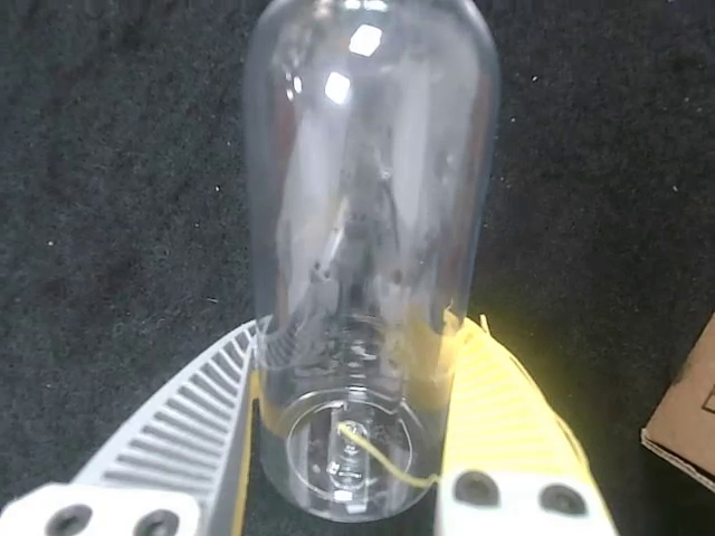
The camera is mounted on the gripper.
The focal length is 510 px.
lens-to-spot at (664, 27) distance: 6 inches
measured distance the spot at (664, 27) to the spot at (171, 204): 6 inches
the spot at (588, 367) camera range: 6 inches
